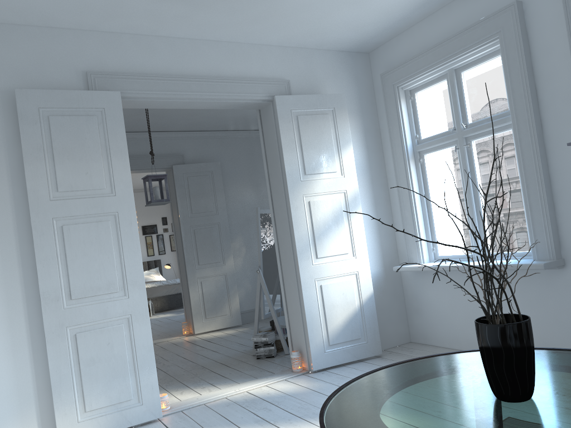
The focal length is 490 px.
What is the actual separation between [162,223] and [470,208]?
9538mm

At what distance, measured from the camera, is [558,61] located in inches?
127

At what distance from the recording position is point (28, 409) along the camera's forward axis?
314cm

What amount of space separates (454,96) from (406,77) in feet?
1.66

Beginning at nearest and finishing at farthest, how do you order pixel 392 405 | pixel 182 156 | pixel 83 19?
1. pixel 392 405
2. pixel 83 19
3. pixel 182 156

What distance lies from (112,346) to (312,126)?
2.37m

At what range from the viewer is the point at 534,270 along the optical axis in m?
3.53

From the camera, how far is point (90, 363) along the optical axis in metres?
3.27

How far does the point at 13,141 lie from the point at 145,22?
1.23 m

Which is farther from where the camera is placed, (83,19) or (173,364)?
(173,364)

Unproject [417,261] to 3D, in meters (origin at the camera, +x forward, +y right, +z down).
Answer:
(4.43, 1.19, 0.34)

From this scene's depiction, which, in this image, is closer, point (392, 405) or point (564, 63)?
point (392, 405)

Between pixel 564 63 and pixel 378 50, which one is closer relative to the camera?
pixel 564 63

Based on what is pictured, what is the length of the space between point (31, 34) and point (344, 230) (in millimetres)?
2777

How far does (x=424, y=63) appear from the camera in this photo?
4.12m

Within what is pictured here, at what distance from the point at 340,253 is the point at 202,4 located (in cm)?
223

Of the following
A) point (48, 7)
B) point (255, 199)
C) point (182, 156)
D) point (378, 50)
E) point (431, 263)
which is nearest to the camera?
point (48, 7)

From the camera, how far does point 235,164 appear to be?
7.33 metres

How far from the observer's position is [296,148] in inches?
165

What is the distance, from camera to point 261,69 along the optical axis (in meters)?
4.20

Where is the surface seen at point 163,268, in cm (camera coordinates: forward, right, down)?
(1227, -302, 112)

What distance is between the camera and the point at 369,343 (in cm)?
430

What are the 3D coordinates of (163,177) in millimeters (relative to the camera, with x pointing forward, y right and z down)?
(5427, -1343, -501)
